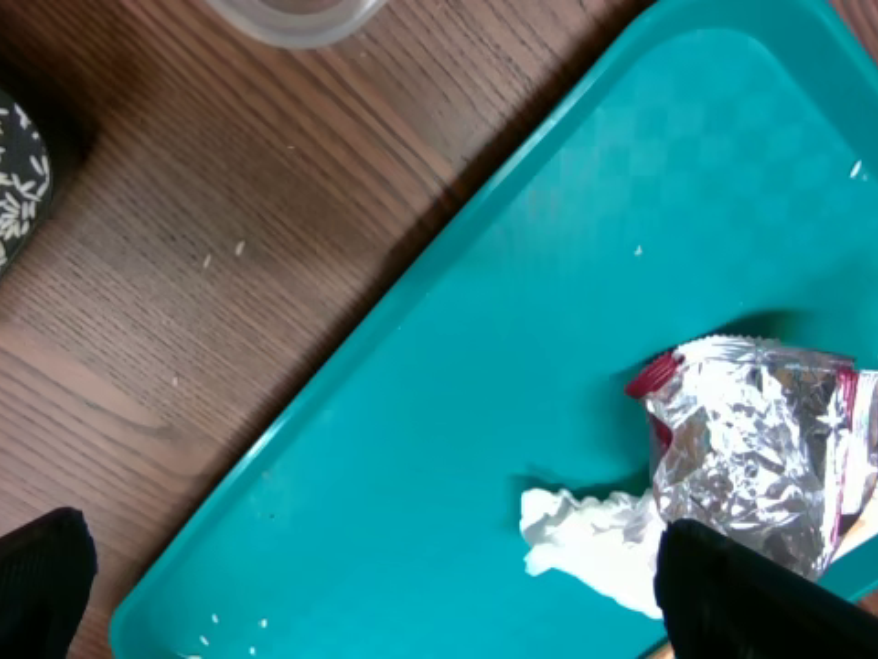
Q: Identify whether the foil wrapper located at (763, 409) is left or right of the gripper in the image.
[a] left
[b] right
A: b
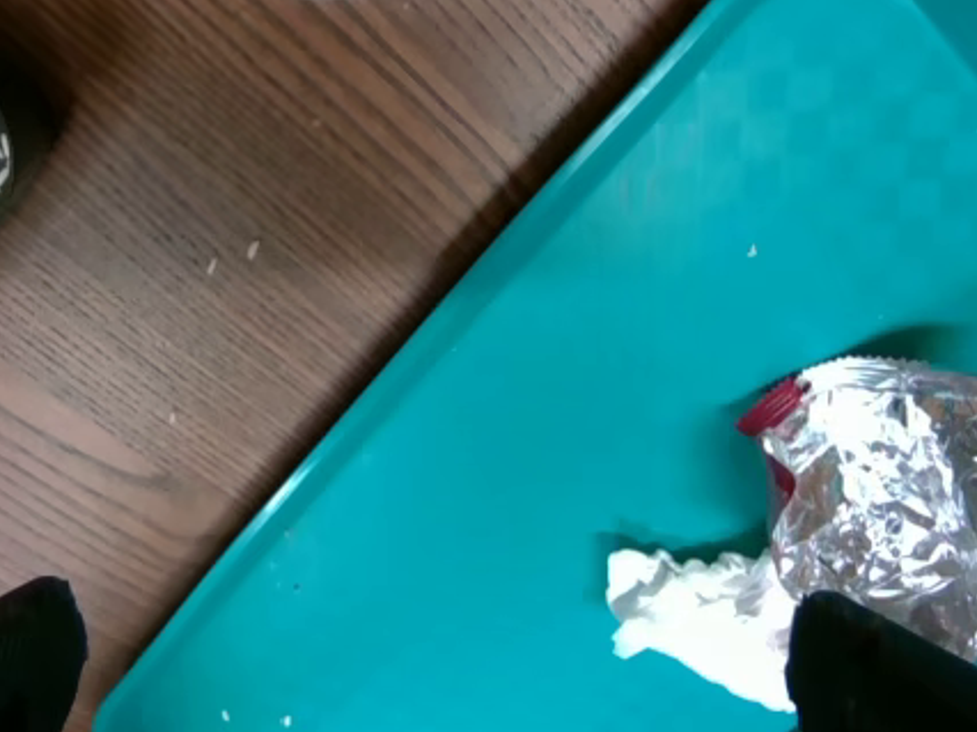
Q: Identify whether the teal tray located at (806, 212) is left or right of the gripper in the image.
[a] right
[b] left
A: a
